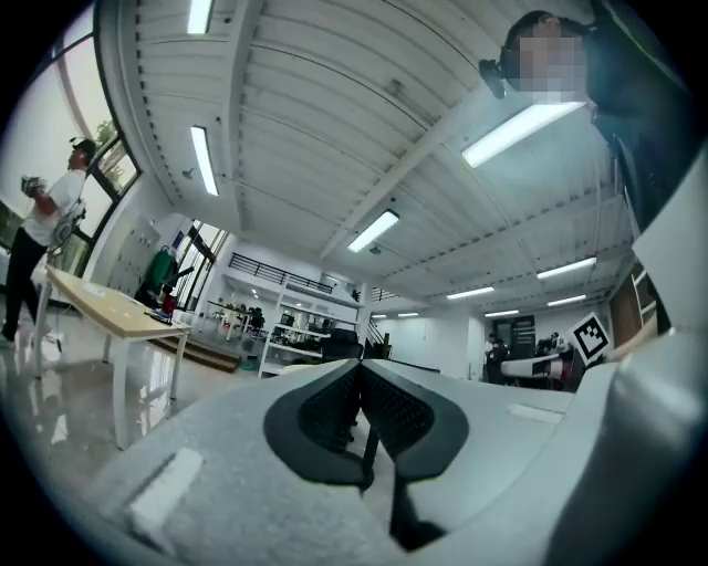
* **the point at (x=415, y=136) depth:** 1.28 m.
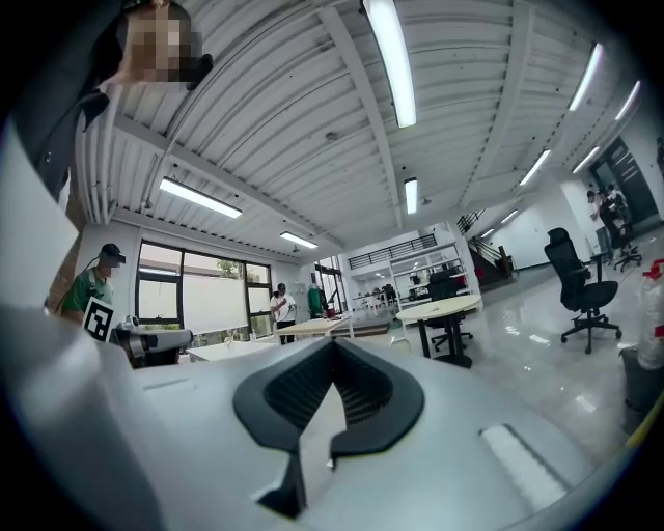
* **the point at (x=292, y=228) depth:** 3.57 m.
